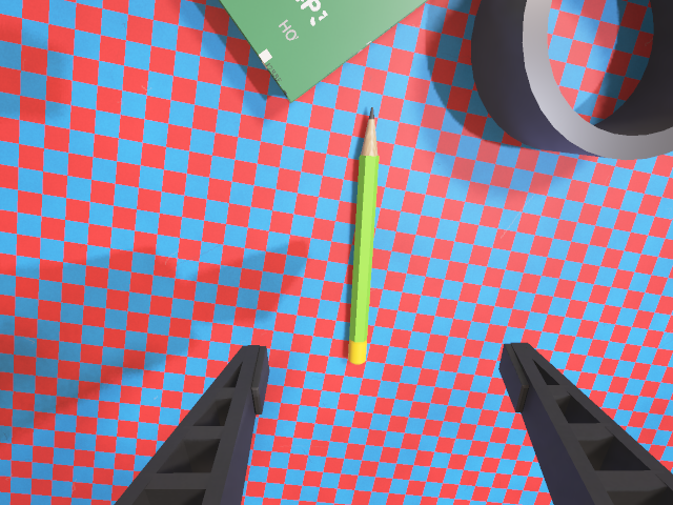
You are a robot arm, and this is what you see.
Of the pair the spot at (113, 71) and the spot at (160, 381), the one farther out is the spot at (160, 381).
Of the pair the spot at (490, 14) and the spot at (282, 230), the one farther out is the spot at (282, 230).
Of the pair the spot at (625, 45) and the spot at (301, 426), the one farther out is the spot at (301, 426).
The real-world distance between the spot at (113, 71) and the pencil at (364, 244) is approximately 12.9 cm.
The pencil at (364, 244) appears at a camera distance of 21.9 cm.
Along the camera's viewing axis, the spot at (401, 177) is 22.1 cm out.
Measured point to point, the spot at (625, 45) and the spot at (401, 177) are 11.6 cm apart.
